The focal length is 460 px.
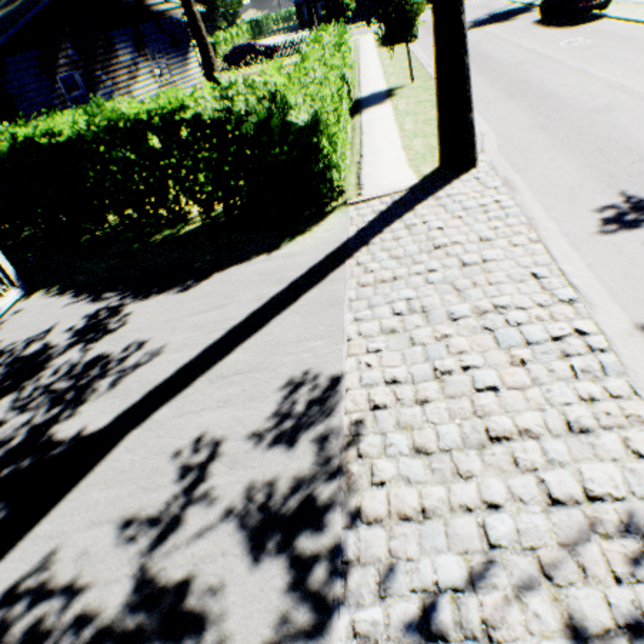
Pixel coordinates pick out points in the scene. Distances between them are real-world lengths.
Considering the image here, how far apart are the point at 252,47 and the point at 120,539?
4633cm

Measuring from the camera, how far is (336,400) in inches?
224

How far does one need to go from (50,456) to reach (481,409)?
18.2 ft

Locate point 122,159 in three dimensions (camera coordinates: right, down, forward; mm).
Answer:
(-4728, -3842, 11213)

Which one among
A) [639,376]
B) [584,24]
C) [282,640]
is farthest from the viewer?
[584,24]

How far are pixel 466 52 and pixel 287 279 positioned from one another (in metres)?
5.98

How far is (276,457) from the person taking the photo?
5.18 m

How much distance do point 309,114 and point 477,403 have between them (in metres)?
7.24

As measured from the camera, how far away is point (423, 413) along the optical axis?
16.8 ft

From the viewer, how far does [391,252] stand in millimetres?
8328

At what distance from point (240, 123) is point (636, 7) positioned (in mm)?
23569

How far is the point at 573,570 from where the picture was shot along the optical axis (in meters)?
3.44

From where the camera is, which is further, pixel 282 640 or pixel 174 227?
pixel 174 227

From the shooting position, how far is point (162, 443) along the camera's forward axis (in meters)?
5.81

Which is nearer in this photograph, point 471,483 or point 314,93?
point 471,483

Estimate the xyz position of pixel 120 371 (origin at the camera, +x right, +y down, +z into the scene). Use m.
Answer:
(-3.18, 0.81, 7.35)

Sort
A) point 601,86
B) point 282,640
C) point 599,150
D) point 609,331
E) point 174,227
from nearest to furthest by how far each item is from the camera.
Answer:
point 282,640, point 609,331, point 599,150, point 174,227, point 601,86

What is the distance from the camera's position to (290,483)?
4.85 metres

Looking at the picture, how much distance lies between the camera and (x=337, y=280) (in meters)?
8.04

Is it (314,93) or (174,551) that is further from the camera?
(314,93)

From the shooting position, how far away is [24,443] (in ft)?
21.2

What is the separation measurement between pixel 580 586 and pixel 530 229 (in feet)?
19.7

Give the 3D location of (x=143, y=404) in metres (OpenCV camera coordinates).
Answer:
(-2.52, 1.19, 6.54)
